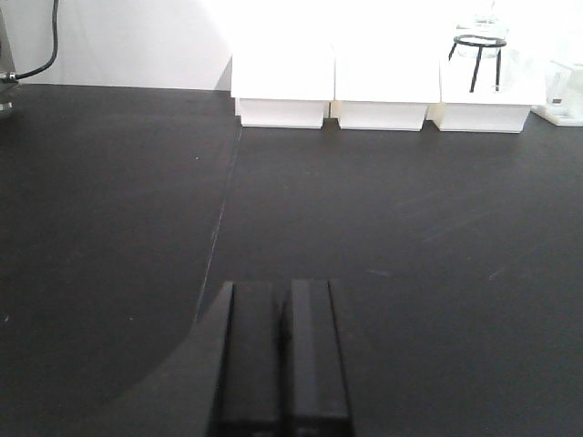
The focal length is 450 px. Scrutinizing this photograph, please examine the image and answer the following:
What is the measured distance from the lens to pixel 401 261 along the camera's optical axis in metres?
0.402

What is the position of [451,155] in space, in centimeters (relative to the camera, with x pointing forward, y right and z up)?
(62.4, 24.0, 5.9)

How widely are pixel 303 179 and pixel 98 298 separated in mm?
277

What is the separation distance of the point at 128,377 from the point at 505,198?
0.435 m

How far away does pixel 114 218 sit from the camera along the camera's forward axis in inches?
17.85

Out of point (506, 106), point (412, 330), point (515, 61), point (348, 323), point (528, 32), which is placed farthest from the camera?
point (528, 32)

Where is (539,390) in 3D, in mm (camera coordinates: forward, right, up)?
(285, 166, -122)

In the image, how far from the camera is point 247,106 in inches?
26.98

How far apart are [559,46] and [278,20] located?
0.534m

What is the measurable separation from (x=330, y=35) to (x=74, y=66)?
486mm

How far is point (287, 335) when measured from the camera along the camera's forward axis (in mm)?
92

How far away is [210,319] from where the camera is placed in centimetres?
9.7

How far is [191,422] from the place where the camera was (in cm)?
6.5

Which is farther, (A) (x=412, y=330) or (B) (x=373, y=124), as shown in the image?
(B) (x=373, y=124)

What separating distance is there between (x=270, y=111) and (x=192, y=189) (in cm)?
23.2

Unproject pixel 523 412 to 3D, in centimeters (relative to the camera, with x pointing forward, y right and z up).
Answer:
(27.1, 14.8, -13.0)

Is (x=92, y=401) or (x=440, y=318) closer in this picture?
(x=92, y=401)

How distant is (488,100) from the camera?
66.6 cm

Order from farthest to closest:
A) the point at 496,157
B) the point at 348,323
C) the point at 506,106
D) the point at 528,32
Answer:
the point at 528,32 → the point at 506,106 → the point at 496,157 → the point at 348,323

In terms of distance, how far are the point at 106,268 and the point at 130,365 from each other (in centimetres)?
11.3

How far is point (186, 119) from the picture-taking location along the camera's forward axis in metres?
0.721

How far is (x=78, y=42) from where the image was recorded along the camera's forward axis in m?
0.838

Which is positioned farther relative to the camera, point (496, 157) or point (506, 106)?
point (506, 106)
